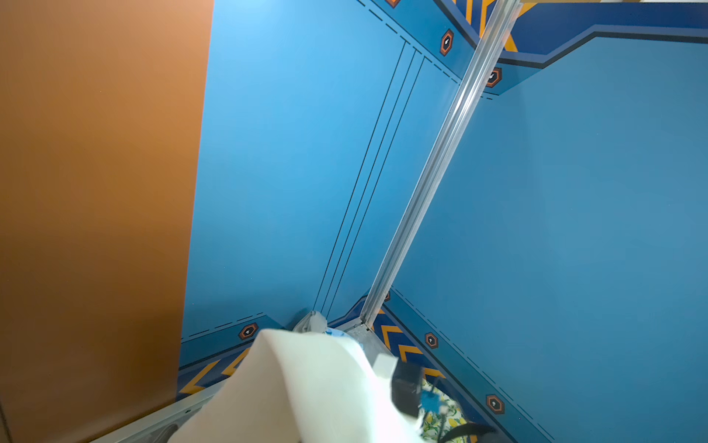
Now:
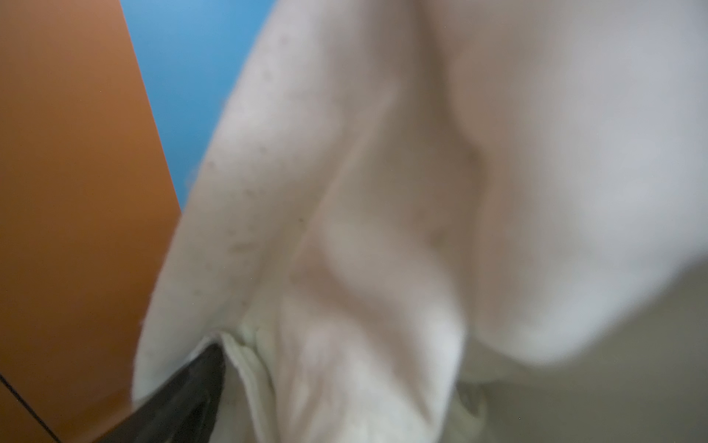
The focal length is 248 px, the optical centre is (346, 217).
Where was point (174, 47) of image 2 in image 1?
[223, 184]
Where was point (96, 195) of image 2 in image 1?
[126, 276]
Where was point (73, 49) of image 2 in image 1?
[152, 187]
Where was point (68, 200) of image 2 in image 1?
[105, 279]
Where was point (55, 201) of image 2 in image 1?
[96, 279]
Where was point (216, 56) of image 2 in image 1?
[251, 189]
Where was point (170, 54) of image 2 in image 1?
[218, 188]
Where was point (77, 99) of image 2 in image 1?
[141, 216]
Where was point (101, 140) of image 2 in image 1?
[146, 241]
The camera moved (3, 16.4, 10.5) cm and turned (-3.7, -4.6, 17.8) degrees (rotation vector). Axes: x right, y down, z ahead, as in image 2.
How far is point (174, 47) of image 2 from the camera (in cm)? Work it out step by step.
Match in image 1: (223, 184)
Lens distortion: small, but non-square pixels can throw off triangulation
Estimated depth ≈ 28.2 cm
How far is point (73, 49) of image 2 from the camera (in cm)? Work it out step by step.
Match in image 1: (152, 187)
Lens distortion: small, but non-square pixels can throw off triangulation
Estimated depth ≈ 23.2 cm
